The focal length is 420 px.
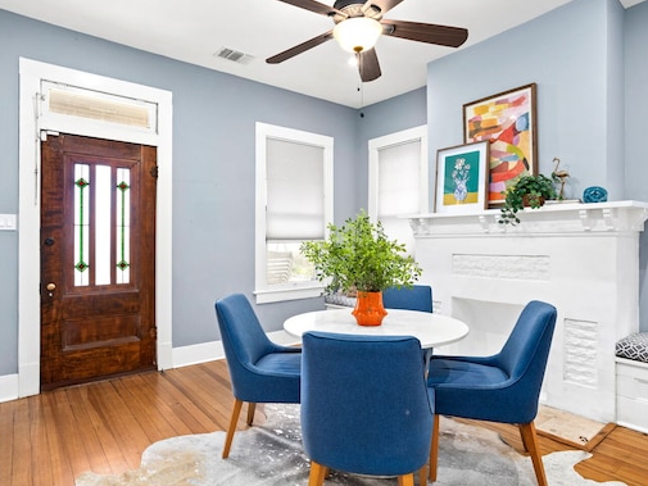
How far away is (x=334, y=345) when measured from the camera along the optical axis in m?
1.49

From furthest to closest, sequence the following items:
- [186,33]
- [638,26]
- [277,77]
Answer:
[277,77], [186,33], [638,26]

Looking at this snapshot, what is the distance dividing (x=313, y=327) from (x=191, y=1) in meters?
2.59

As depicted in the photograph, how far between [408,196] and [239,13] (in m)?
2.66

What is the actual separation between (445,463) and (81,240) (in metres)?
3.28

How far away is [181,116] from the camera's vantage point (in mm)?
4165

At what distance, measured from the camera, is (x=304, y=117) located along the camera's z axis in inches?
201

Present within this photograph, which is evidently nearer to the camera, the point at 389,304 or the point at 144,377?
the point at 389,304

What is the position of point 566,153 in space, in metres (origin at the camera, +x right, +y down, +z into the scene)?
(1.82, -0.67, 3.11)

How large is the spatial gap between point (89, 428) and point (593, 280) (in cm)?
350

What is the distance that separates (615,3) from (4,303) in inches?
200

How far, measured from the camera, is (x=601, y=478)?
6.93 ft

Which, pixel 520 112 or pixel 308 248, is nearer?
pixel 308 248

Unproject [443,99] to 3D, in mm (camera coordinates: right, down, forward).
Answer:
(1148, -1377, 4019)

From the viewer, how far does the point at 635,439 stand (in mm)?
2547

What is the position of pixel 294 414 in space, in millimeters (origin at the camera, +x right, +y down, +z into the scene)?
(-204, 1208, 2959)

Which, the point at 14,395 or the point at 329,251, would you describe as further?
the point at 14,395

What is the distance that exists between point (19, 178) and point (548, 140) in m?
4.12

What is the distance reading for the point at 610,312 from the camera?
9.00 ft

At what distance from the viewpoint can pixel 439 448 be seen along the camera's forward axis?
2444mm

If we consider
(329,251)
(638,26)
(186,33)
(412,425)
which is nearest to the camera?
(412,425)

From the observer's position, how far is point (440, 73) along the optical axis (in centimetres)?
405

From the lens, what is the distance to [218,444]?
2.53 metres
